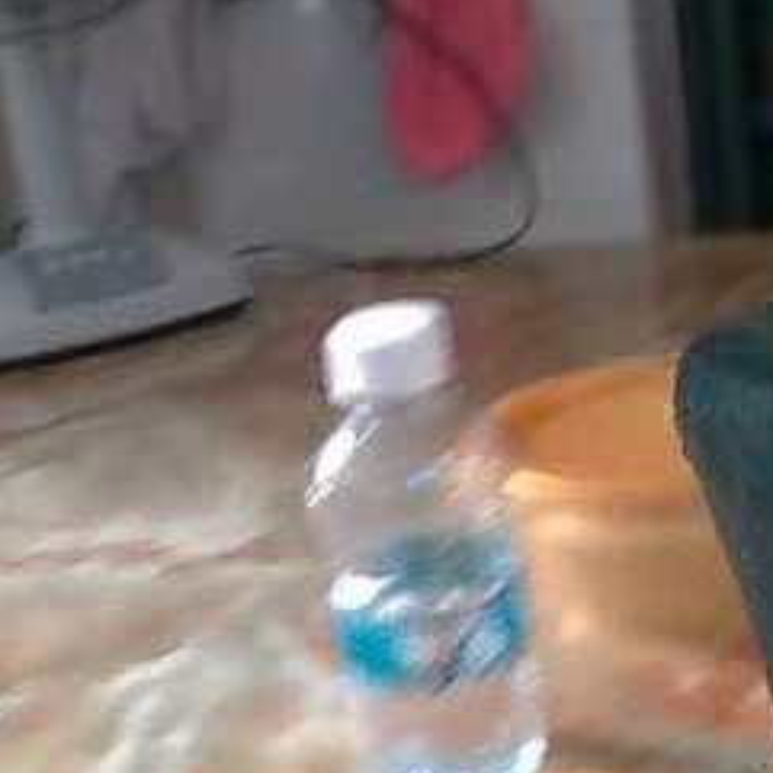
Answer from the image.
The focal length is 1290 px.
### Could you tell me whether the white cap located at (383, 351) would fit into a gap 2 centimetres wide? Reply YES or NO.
NO.

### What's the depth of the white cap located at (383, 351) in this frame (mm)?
324 millimetres.

